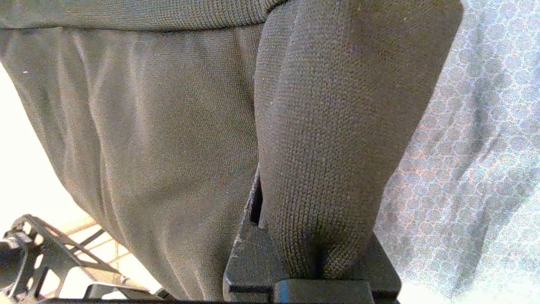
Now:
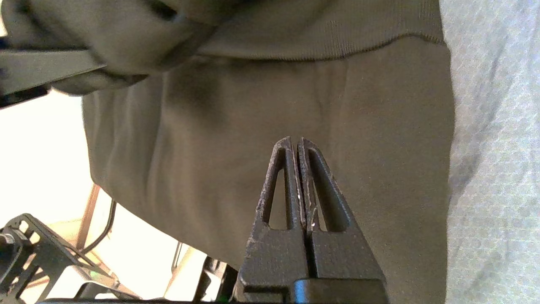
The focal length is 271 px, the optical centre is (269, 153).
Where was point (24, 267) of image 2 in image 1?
[35, 268]
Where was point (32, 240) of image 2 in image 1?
[37, 242]
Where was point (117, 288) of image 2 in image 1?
[124, 284]
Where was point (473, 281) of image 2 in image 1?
out of view
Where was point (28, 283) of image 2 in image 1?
[43, 283]
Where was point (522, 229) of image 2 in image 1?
out of view
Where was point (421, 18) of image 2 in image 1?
out of view
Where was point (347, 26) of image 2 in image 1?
out of view
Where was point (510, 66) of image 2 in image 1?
out of view
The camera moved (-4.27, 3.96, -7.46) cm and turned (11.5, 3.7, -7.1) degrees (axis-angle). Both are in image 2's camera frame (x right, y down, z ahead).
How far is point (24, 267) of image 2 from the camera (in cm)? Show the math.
In image 1: (35, 268)
Lens distortion: small
Without the rotation = (35, 268) rotated by (-11.5, -3.7, 7.1) degrees = (-45, 312)
Shift in x = -45 - 24 = -69 px
Pixels from centre = -45 - 269 = -314 px
Depth = (focal length · move right - pixels from centre · move ahead) / shift = (271 · (-4.27) - (-314) · (-7.46)) / (-69) = (-1157.17 - 2342.44) / (-69) = -3499.61 / (-69) = 50.7 cm
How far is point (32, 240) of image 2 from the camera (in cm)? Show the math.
In image 1: (37, 242)
Lens distortion: small
Without the rotation = (37, 242) rotated by (-11.5, -3.7, 7.1) degrees = (-32, 279)
Shift in x = -32 - 32 = -64 px
Pixels from centre = -32 - 269 = -301 px
Depth = (focal length · move right - pixels from centre · move ahead) / shift = (271 · (-4.27) - (-301) · (-7.46)) / (-64) = (-1157.17 - 2245.46) / (-64) = -3402.63 / (-64) = 53.2 cm
